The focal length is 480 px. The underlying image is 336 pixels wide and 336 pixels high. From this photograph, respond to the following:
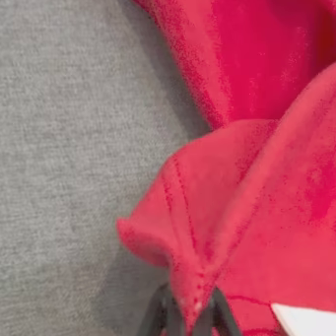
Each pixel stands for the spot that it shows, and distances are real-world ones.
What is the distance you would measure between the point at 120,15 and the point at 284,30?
2.57 inches

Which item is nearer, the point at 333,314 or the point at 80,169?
the point at 333,314

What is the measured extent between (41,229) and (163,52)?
0.090m

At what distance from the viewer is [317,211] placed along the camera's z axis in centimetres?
16.0

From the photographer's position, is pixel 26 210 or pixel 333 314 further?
pixel 26 210

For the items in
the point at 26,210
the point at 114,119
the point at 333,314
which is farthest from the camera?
the point at 114,119

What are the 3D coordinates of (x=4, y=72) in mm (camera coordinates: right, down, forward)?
(-56, -32, 180)

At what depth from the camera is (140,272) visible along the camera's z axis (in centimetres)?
16.3

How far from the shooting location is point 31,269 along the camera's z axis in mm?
152

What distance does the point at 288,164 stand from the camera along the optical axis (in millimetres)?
149

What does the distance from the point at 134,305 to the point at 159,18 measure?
4.08 inches

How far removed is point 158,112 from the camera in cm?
19.2

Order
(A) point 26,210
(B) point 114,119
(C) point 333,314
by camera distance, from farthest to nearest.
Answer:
1. (B) point 114,119
2. (A) point 26,210
3. (C) point 333,314

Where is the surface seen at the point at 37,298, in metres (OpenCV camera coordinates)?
(-0.041, 0.040, 0.149)

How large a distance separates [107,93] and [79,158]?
3.0 centimetres

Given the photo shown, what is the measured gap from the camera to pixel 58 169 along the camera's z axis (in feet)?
0.555

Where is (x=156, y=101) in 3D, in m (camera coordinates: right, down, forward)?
(-0.004, -0.025, 0.195)

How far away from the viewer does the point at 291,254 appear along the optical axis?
0.146m

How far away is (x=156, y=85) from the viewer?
0.651 feet

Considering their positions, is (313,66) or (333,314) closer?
(333,314)

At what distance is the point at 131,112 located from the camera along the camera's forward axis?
0.189m
